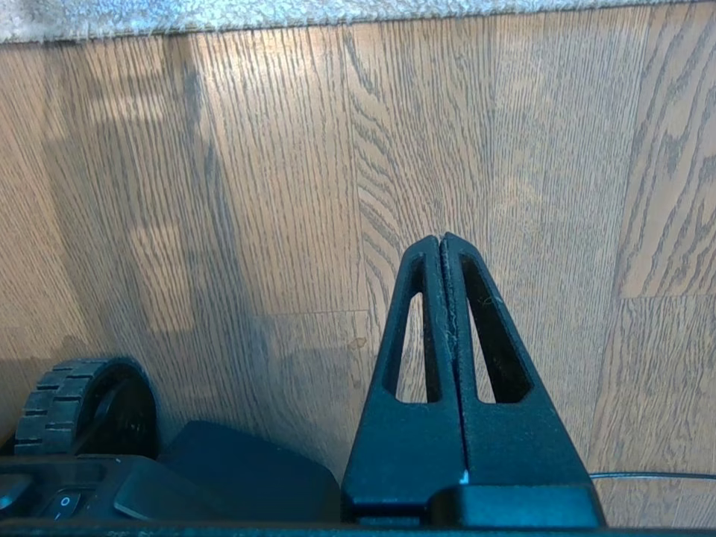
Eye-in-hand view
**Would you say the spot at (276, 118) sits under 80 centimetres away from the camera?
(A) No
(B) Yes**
(B) Yes

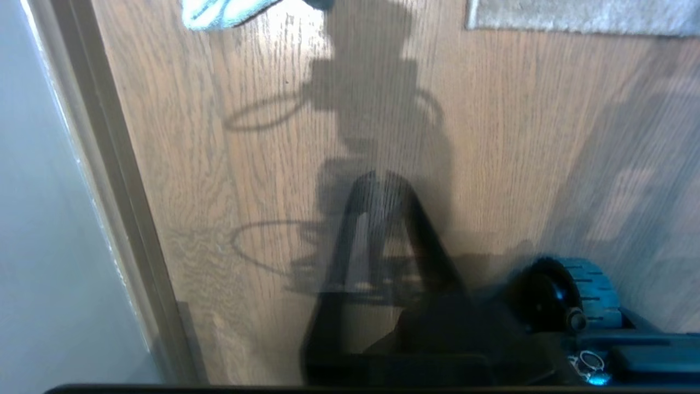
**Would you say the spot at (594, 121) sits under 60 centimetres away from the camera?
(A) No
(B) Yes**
(B) Yes

